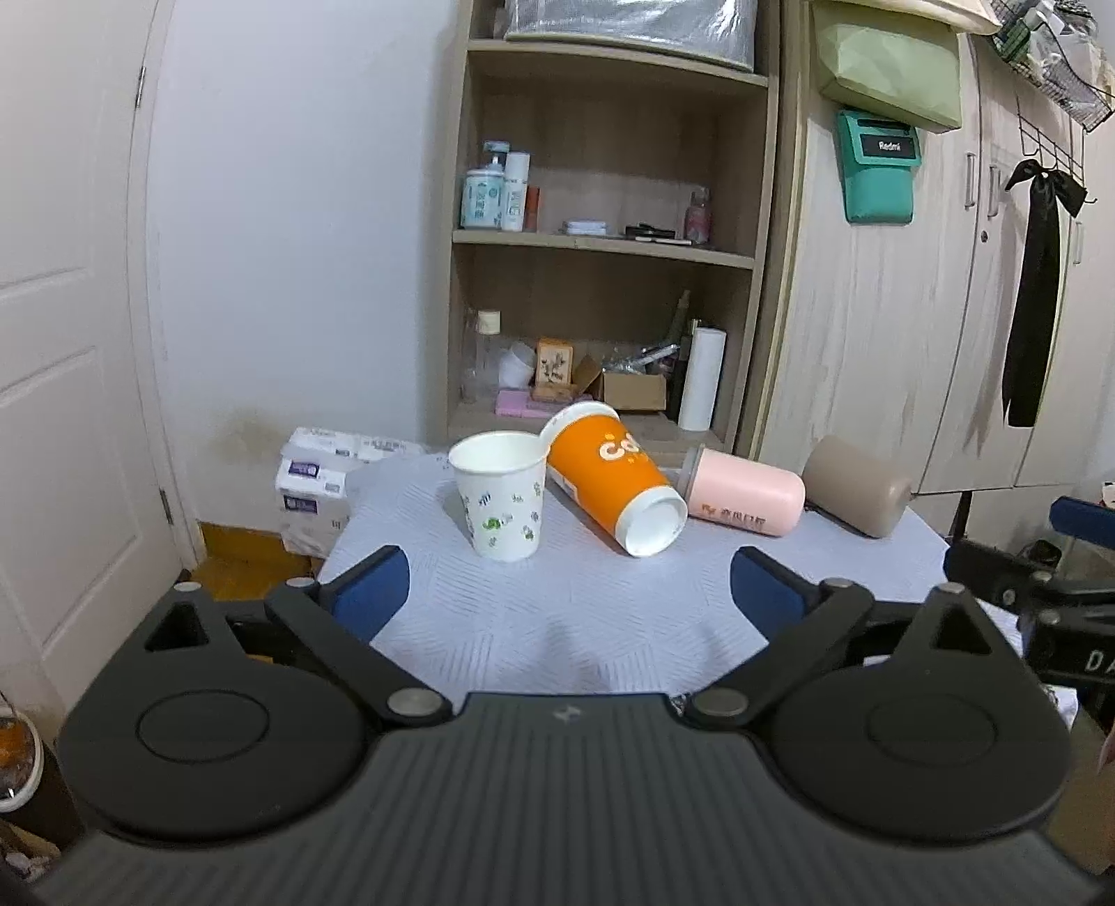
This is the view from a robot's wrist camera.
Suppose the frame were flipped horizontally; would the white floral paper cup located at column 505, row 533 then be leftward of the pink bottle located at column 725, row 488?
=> No.
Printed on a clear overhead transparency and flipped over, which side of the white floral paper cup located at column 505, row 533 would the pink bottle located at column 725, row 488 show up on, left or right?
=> Left.
